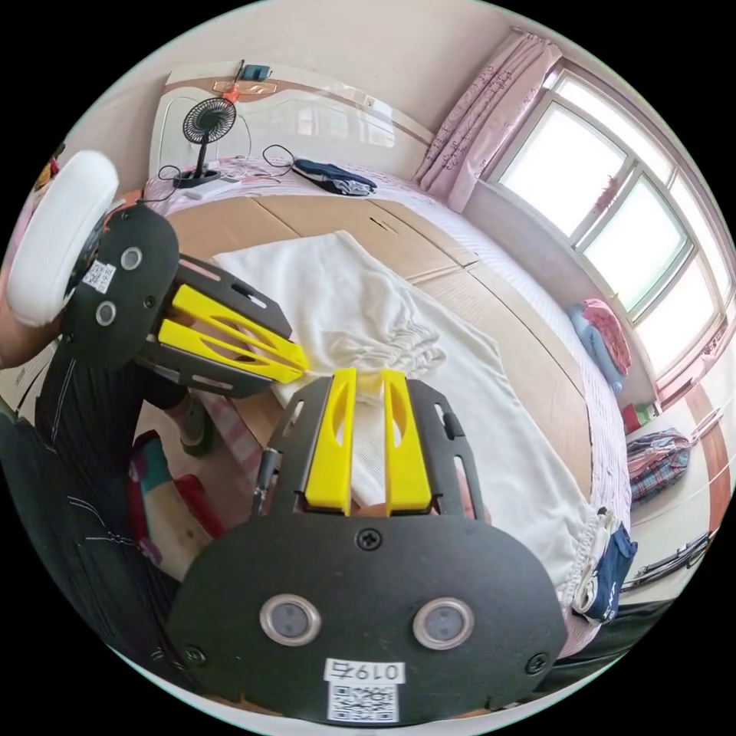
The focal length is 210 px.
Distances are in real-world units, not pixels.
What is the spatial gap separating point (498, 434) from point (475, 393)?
9.8 centimetres

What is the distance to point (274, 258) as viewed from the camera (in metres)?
0.390

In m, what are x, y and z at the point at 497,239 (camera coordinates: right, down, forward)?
(1.764, -1.843, 2.232)

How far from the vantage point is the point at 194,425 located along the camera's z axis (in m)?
0.764

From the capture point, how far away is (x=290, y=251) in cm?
41.6

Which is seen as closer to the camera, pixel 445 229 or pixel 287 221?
pixel 287 221

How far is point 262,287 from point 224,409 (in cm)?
21.8

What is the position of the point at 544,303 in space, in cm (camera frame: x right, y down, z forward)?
(174.6, -72.1, 161.2)

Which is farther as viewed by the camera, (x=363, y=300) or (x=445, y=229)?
(x=445, y=229)

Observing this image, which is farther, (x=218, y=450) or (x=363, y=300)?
(x=218, y=450)

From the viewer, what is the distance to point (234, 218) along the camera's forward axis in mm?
474

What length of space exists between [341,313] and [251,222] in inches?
18.44

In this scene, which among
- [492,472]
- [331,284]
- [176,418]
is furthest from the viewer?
[176,418]

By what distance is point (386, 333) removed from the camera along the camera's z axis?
14.15 inches

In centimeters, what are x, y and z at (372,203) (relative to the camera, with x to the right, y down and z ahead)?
(3.5, -99.4, 100.2)

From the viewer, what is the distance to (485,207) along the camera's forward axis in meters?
2.081

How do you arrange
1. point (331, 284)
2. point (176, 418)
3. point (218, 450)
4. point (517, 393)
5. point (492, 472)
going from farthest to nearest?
point (218, 450)
point (176, 418)
point (517, 393)
point (331, 284)
point (492, 472)

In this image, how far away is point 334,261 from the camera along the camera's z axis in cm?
45.1

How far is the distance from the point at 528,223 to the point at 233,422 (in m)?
3.473

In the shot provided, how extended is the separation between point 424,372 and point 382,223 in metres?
0.805

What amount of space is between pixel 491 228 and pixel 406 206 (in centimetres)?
189.8

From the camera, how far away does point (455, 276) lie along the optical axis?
0.778 metres

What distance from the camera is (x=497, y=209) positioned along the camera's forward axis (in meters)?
2.011
